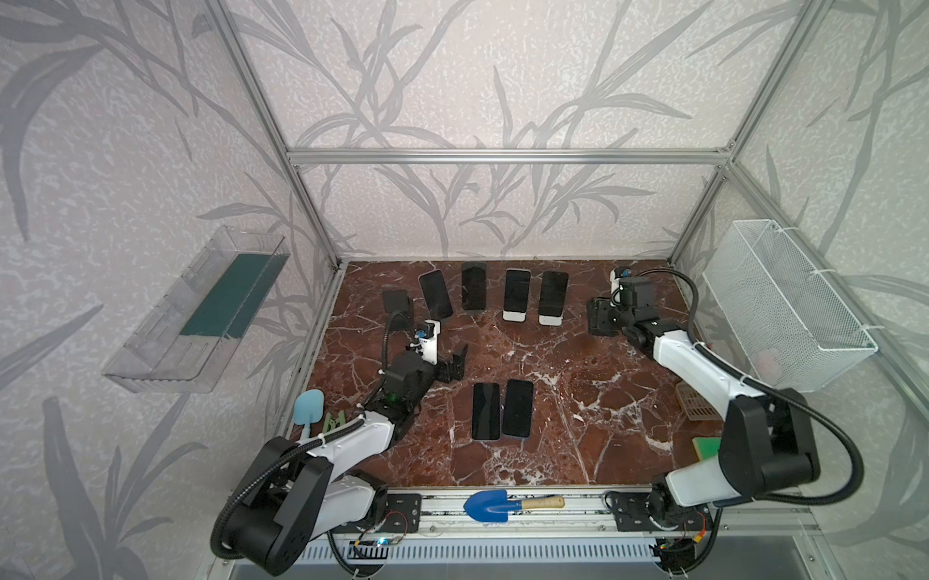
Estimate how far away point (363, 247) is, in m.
1.257
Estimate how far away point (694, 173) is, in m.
1.041
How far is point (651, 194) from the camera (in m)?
1.102
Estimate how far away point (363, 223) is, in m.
1.172
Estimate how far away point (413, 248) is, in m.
1.263
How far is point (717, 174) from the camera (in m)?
1.012
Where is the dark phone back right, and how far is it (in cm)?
(552, 308), 105.1 cm
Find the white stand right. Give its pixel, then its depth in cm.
(544, 320), 107.5 cm
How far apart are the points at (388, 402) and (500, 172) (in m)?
0.699
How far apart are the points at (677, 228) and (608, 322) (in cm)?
58.7
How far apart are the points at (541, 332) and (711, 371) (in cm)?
56.6
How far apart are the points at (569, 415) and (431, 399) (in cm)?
35.4
